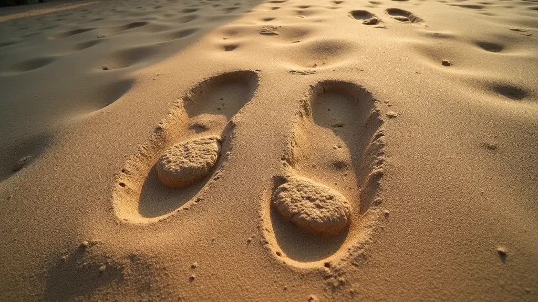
Measured across, the right footprint at column 327, row 175 comes to 12.3 cm.
Width-wise, the left footprint at column 183, row 150 comes in at 10.9 cm.
The z-distance from the camera to the right footprint at column 327, row 175 is 40.7 cm.
Measured from the camera, the left footprint at column 183, row 150 is 43.4 cm away.
